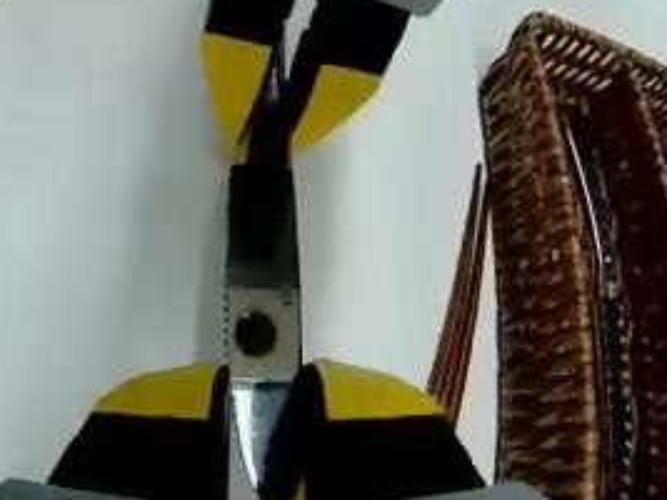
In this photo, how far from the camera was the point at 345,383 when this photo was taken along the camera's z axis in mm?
107

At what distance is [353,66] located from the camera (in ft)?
0.482

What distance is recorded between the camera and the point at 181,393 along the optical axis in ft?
0.330

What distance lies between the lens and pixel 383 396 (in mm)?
104

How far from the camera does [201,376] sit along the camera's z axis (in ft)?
0.353

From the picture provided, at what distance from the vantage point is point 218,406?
0.099 meters

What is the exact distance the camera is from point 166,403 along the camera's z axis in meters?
0.097
